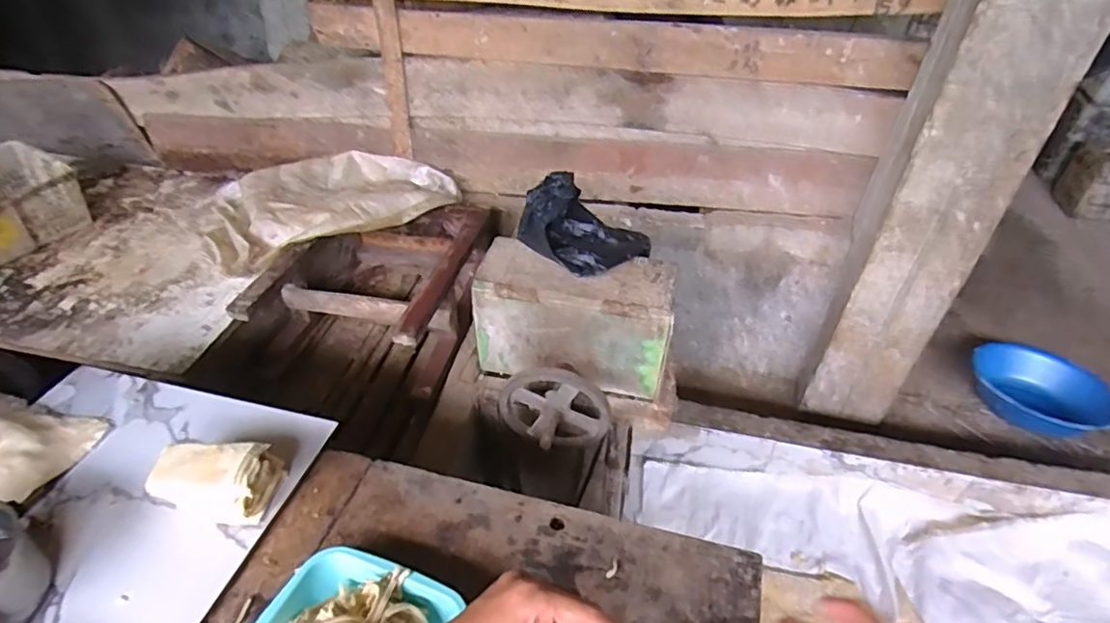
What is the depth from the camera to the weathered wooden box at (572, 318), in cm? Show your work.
Edge pixels: (472, 298), (673, 334)
Actual size across the view ≈ 37.6 cm
Apparent size = √((673 - 472)² + (334 - 298)²) = 204 px
Focal length ≈ 600 px
Depth = focal length × actual size / apparent size = 600 × 37.6 / 204 = 110.6 cm
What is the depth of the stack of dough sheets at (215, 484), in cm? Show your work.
Edge pixels: (144, 483), (280, 483)
Actual size across the view ≈ 17.0 cm
Apparent size = 280 - 144 = 136 px
Depth = focal length × actual size / apparent size = 600 × 17.0 / 136 = 75.0 cm
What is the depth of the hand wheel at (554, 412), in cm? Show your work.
Edge pixels: (498, 408), (609, 408)
Actual size across the view ≈ 19.5 cm
Apparent size = 609 - 498 = 111 px
Depth = focal length × actual size / apparent size = 600 × 19.5 / 111 = 105.4 cm
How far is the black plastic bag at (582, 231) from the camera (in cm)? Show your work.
Edge pixels: (550, 173), (649, 257)
Actual size across the view ≈ 23.4 cm
Apparent size = √((649 - 550)² + (257 - 173)²) = 130 px
Depth = focal length × actual size / apparent size = 600 × 23.4 / 130 = 108.0 cm
